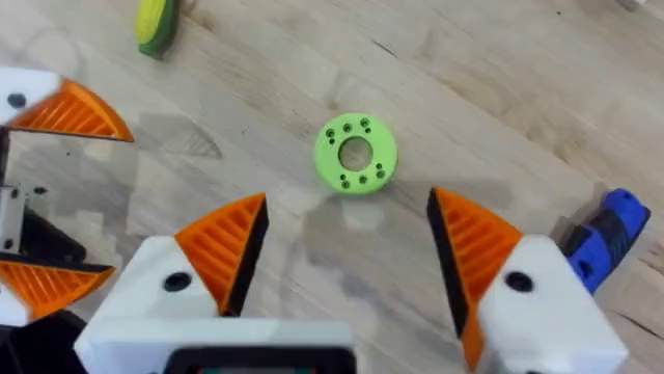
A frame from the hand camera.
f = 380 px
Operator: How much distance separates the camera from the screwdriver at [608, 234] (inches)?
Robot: The camera is 14.7in from the screwdriver at [608, 234].
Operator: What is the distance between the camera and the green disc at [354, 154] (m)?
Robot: Maybe 0.424m.
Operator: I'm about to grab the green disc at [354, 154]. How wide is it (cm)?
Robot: Around 8.7cm, I'd say.
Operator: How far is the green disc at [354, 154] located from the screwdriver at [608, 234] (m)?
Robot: About 0.266m, straight-line.
